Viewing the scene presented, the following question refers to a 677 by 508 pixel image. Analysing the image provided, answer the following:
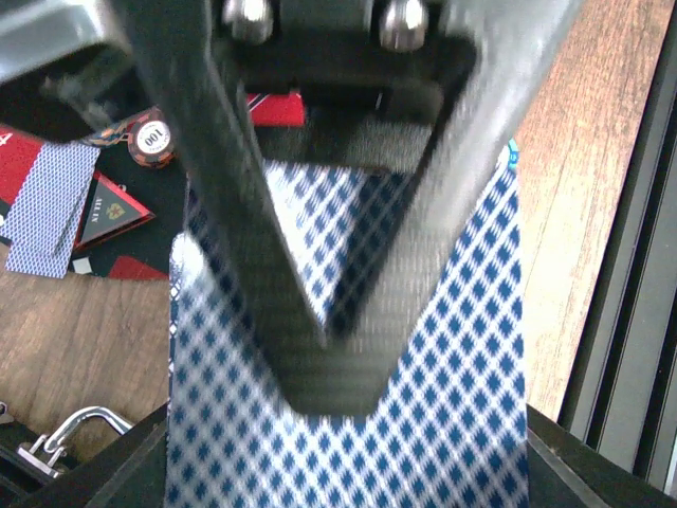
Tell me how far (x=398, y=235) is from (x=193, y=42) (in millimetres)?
40

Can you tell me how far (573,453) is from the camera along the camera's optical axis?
6.1 centimetres

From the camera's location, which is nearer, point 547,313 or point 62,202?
point 547,313

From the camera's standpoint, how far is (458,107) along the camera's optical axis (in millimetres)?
59

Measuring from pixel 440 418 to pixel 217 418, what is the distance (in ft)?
0.12

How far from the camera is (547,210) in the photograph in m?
0.28

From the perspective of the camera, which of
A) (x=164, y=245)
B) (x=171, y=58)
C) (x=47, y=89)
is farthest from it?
(x=164, y=245)

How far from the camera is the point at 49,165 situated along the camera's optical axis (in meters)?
0.31

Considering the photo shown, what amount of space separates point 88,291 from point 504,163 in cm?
31.2

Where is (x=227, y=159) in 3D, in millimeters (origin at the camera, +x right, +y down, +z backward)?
(-17, -15, -62)

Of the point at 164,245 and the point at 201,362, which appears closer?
the point at 201,362

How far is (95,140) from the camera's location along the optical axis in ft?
1.00

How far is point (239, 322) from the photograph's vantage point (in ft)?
0.23

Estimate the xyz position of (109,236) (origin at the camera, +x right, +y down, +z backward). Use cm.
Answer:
(-17.1, -1.5, -30.1)

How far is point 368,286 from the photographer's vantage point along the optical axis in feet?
0.23

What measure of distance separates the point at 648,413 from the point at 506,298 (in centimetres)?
25.7

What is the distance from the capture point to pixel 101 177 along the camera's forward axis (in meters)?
0.31

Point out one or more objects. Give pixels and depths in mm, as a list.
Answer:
- loose card [48,206]: 304 mm
